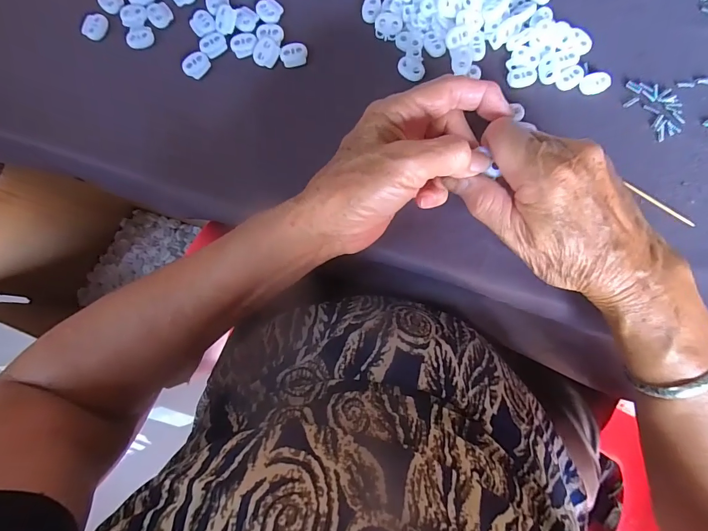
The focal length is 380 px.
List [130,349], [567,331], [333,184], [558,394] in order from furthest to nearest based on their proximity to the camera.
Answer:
1. [558,394]
2. [567,331]
3. [130,349]
4. [333,184]

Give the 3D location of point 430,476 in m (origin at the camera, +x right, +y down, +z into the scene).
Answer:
(0.040, 0.108, 0.195)

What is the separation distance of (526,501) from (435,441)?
0.207 ft

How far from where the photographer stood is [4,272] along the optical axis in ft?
1.993

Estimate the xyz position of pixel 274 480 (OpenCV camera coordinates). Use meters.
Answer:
(-0.036, 0.097, 0.171)

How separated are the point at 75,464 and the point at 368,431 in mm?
174

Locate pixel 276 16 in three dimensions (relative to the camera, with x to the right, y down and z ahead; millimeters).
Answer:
(-65, -209, 318)

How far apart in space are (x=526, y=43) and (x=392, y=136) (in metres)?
0.179

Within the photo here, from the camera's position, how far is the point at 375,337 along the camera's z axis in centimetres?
28.1

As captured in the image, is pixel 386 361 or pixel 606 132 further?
pixel 606 132

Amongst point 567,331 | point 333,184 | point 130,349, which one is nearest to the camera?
point 333,184

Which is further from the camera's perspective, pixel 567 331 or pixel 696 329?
pixel 567 331

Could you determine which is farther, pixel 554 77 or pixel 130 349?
pixel 554 77

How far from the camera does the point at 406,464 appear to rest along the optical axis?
0.645 ft

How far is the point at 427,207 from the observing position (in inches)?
9.88

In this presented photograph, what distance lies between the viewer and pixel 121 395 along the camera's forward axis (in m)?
0.257

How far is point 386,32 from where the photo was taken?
1.019ft

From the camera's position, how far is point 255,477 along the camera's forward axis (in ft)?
0.562

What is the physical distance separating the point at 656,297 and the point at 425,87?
0.575 feet

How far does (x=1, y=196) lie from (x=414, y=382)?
0.683 meters

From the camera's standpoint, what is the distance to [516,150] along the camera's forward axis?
0.209m

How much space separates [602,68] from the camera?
0.297m

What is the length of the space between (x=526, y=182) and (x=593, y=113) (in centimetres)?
15.0
